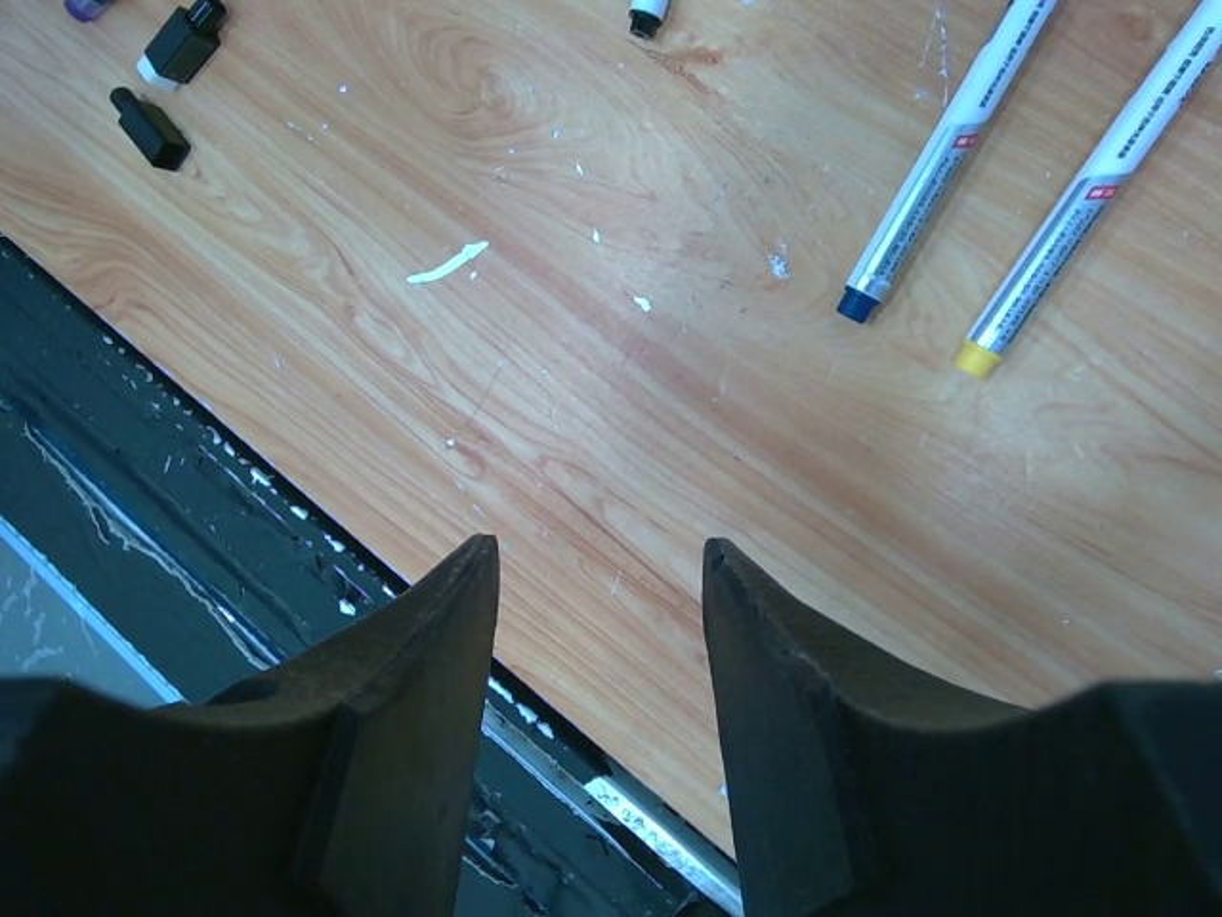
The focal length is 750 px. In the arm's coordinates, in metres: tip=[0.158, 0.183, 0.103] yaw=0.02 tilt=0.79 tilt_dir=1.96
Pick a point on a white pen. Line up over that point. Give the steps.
White pen: pixel (1138, 125)
Where the gripper would land: (685, 475)
Offset right in the image ≈ 0.112 m
Offset up in the image ≈ 0.093 m
Image right, in the arm's axes = (cos(yaw), sin(yaw)) = (cos(0.02), sin(0.02)) = (1.000, 0.020)
Image up, in the arm's axes = (-sin(yaw), cos(yaw)) = (-0.020, 1.000)
Move = offset right × image right + offset up × image up = 0.112 × (1.000, 0.020) + 0.093 × (-0.020, 1.000) = (0.110, 0.095) m
Target = tip + move = (0.158, 0.183) + (0.110, 0.095) = (0.268, 0.278) m
Distance to move = √(0.110² + 0.095²) = 0.145 m
Lined up before moving (within 0.02 m)? 0.145 ≥ 0.02, so no
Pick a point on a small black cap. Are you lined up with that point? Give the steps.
Small black cap: pixel (860, 304)
Where the gripper would land: (685, 475)
Offset right in the image ≈ 0.051 m
Offset up in the image ≈ 0.052 m
Image right, in the arm's axes = (cos(yaw), sin(yaw)) = (cos(0.02), sin(0.02)) = (1.000, 0.020)
Image up, in the arm's axes = (-sin(yaw), cos(yaw)) = (-0.020, 1.000)
Move = offset right × image right + offset up × image up = 0.051 × (1.000, 0.020) + 0.052 × (-0.020, 1.000) = (0.050, 0.053) m
Target = tip + move = (0.158, 0.183) + (0.050, 0.053) = (0.208, 0.236) m
Distance to move = √(0.050² + 0.053²) = 0.073 m
Lined up (within 0.02 m)? 0.073 ≥ 0.02, so no
